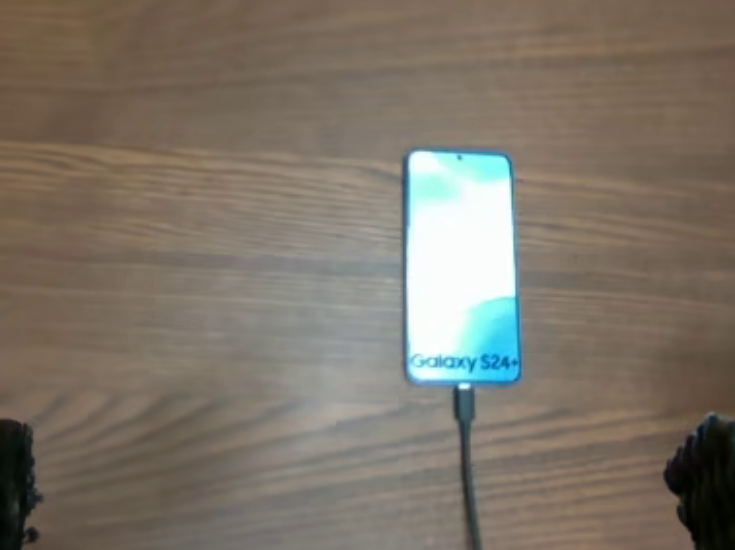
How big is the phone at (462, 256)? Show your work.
True size ~ 15.7 cm
Edge pixels: (462, 150), (462, 381)
Size in the image = 381 - 150 = 231 px
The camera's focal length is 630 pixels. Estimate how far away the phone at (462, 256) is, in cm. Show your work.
Distance from the camera = focal length * true size / size in the image = 630 * 15.7 / 231 = 42.8 cm
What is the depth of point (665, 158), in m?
0.467
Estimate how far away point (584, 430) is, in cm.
41.4
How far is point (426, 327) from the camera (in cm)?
41.2
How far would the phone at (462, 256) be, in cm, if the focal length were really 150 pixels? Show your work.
Distance from the camera = focal length * true size / size in the image = 150 * 15.7 / 231 = 10.2 cm
